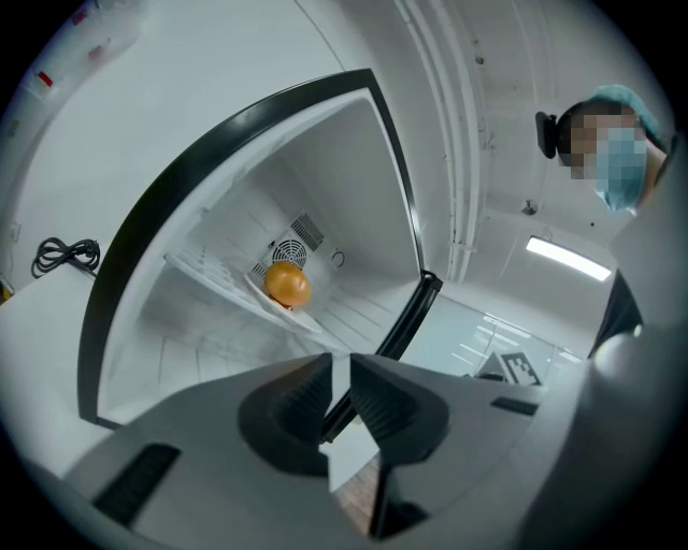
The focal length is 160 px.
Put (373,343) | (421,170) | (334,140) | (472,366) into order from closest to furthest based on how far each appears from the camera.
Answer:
(334,140) < (373,343) < (421,170) < (472,366)

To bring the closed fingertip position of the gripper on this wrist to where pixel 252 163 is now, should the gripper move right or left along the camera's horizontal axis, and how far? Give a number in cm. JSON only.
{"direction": "left", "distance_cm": 7.9}

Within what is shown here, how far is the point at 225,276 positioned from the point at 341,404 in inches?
13.08

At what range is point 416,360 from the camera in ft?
8.807

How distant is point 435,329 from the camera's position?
2804 mm

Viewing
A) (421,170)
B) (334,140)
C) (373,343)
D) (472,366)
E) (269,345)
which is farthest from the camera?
(472,366)

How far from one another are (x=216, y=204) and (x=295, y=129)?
20.7cm

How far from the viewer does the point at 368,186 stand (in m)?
0.226

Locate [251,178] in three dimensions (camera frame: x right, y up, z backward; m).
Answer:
(-0.163, 0.169, -0.238)

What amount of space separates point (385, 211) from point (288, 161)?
0.675 ft

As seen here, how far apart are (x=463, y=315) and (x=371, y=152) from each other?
354.5cm

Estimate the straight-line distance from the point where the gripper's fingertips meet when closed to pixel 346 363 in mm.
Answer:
262

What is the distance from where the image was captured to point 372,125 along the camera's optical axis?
0.464 feet

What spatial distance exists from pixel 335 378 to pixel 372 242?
0.313 meters

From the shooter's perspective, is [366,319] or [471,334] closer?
[366,319]

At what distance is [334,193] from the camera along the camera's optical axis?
11.21 inches

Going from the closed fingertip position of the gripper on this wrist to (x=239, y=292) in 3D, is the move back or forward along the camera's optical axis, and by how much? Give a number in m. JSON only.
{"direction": "forward", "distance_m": 0.047}

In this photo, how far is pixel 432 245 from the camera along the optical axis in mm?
2117

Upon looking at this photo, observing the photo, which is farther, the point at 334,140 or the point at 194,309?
the point at 194,309

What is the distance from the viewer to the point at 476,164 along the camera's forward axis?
1.062m

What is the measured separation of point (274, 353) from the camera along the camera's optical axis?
0.396 metres

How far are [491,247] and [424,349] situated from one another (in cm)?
219.9

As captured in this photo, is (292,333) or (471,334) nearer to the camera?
(292,333)

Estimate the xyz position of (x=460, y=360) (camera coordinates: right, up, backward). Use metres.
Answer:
(2.153, -1.584, -2.412)

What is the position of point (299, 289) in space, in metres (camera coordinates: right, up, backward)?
(-0.066, -0.022, -0.234)

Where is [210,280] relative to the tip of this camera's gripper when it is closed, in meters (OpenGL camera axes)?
(-0.123, 0.048, -0.007)

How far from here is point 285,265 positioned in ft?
0.760
